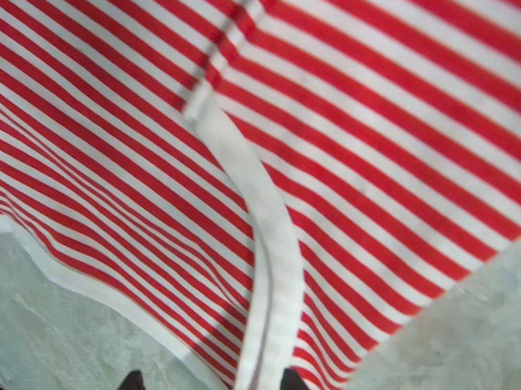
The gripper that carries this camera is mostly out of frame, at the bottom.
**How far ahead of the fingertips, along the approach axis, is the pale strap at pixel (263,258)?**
6 cm

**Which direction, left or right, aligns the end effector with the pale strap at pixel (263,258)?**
right

